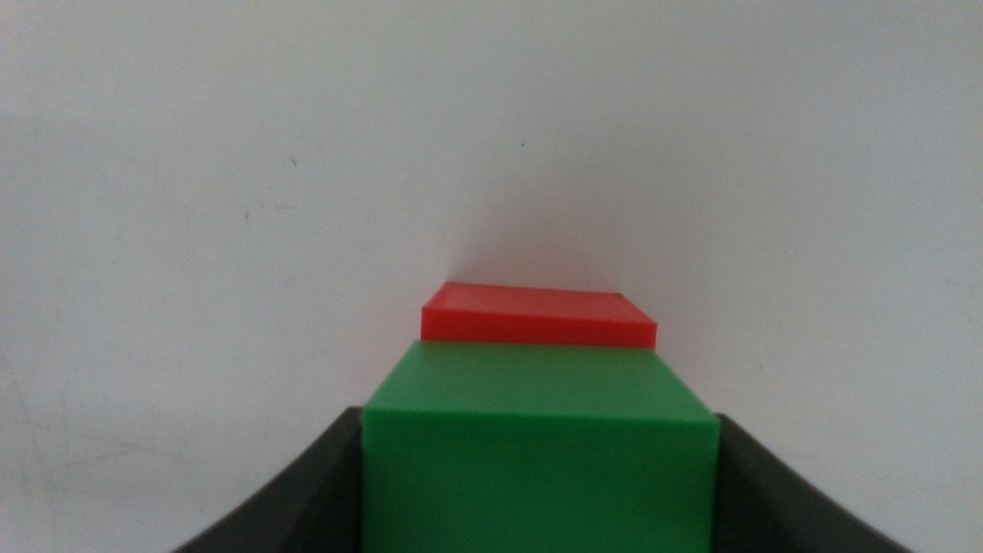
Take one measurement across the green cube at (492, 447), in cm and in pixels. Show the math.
True size ≈ 5.2 cm
Opposite edges: (363, 447), (716, 447)
Apparent size = 716 - 363 = 353 px
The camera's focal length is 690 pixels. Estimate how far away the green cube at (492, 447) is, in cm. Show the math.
Distance = focal length × true size / apparent size = 690 × 5.2 / 353 = 10.2 cm
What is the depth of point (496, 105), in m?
0.19
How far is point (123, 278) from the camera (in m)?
0.19
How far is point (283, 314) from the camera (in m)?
0.19
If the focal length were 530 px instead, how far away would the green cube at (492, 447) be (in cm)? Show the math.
Distance = focal length × true size / apparent size = 530 × 5.2 / 353 = 7.8 cm
